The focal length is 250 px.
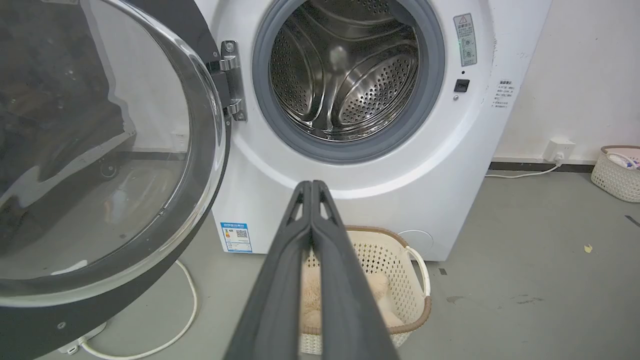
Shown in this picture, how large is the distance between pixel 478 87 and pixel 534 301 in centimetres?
56.0

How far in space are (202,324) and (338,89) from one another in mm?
750

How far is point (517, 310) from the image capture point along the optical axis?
563mm

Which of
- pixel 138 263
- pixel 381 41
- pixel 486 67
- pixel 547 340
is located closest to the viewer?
pixel 138 263

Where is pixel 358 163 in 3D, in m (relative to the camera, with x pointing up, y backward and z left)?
(0.024, -0.526, -0.089)

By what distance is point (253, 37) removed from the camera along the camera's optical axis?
0.409 meters

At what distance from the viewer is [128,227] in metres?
0.308

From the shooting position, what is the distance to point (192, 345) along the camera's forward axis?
50.6 centimetres

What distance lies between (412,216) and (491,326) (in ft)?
1.006

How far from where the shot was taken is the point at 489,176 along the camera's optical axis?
1.054m

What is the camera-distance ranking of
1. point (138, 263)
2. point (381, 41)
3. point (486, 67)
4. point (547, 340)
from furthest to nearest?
point (381, 41) > point (547, 340) > point (486, 67) > point (138, 263)

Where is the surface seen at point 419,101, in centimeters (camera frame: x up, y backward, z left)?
(13.7, -45.2, -19.1)

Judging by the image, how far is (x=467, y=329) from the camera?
532mm

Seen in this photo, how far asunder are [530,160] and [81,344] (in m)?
1.625

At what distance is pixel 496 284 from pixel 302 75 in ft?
2.666

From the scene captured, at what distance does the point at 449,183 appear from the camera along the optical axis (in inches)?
20.25

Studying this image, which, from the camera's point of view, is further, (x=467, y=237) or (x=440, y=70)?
(x=467, y=237)

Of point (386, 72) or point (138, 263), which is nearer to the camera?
point (138, 263)

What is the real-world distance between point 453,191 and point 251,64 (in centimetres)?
48.4

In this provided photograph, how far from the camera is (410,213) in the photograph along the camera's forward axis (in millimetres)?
564

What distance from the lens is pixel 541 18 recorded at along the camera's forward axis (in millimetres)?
349

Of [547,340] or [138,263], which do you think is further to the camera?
[547,340]

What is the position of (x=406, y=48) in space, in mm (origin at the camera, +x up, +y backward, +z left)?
(375, -715, -266)
